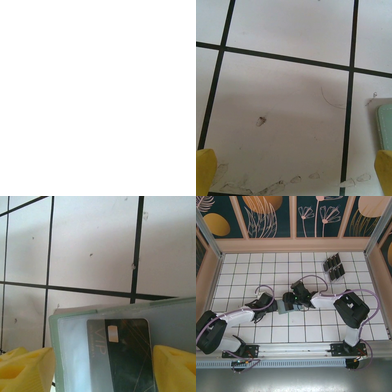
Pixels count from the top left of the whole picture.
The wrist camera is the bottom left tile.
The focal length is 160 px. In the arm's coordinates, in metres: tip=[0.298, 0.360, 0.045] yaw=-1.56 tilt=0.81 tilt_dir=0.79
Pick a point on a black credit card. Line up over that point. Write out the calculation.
Black credit card: at (126, 353)
Where the gripper would land: (124, 346)
Offset right in the picture ≈ 0.001 m
Offset up in the picture ≈ -0.005 m
Picture right, in the arm's axes = (cos(yaw), sin(yaw)) = (cos(-1.56), sin(-1.56)) = (0.011, -1.000)
Picture up, in the arm's axes = (-sin(yaw), cos(yaw)) = (1.000, 0.011)
Move = offset right × picture right + offset up × picture up = 0.001 × (0.011, -1.000) + (-0.005) × (1.000, 0.011) = (-0.005, -0.001) m
New position = tip + move = (0.298, 0.360) + (-0.005, -0.001) = (0.293, 0.359) m
Length of the move = √((-0.005)² + (-0.001)²) = 0.005 m
Already lined up (within 0.02 m)? 0.005 < 0.02, so yes
